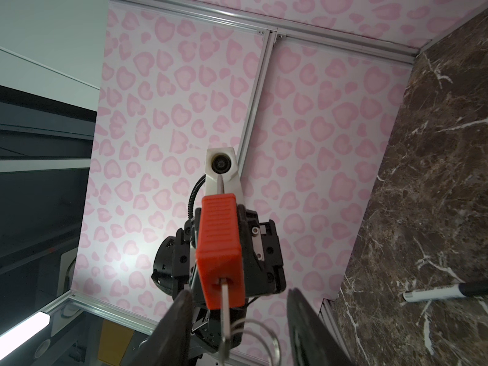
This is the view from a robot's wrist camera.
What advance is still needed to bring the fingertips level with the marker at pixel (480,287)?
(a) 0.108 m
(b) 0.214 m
a
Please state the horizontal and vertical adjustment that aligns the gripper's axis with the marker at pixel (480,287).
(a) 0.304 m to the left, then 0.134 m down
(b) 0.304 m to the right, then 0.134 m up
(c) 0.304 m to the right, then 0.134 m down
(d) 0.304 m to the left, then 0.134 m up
c
